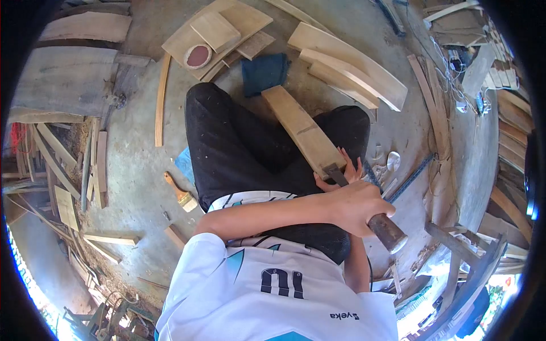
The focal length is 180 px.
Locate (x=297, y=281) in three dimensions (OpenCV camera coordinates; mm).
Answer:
(50, 205, 284)

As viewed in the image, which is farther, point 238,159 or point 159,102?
point 159,102

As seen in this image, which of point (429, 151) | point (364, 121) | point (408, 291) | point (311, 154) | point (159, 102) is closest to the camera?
point (311, 154)

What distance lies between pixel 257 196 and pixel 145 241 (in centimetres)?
75.9

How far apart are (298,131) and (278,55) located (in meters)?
0.327

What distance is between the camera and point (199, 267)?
225mm

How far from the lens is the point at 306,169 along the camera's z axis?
18.24 inches

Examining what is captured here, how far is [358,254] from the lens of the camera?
0.356 m

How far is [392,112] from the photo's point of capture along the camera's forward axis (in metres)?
0.618

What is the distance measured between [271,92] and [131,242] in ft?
3.143

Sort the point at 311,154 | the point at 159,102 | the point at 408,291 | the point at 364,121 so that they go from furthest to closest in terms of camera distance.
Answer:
the point at 408,291 → the point at 159,102 → the point at 364,121 → the point at 311,154

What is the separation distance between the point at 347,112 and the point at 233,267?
509 millimetres

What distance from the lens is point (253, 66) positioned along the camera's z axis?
0.514m

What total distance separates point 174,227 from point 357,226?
730mm

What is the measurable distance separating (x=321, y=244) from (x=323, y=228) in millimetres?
36

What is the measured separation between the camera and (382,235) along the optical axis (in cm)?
20.2

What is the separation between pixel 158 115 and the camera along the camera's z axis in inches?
21.93

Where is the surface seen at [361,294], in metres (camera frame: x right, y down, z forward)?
(0.191, 0.255, 0.267)

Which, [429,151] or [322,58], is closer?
[322,58]

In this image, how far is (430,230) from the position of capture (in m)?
0.784

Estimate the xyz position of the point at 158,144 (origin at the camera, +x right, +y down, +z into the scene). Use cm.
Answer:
(-44.5, -11.8, 58.6)

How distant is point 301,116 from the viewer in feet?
1.533
